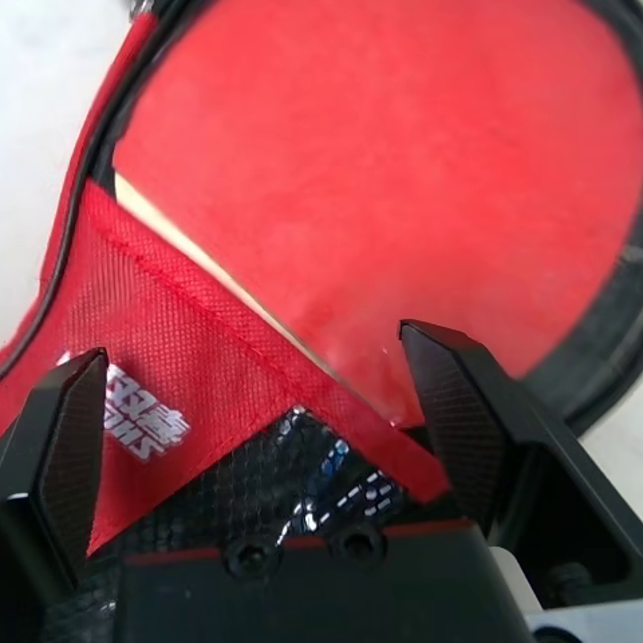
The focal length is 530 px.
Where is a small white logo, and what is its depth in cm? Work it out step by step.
Pixel: (148, 427)
Edges: (118, 439), (152, 394)
Span in the image = √((152 - 118)² + (439 - 394)²) = 56 px
Physical span ≈ 1.6 cm
Depth = focal length · physical span / span in the image = 530 · 1.6 / 56 = 15.1 cm
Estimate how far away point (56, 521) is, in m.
0.088
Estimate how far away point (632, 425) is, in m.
0.188
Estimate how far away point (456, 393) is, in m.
0.104
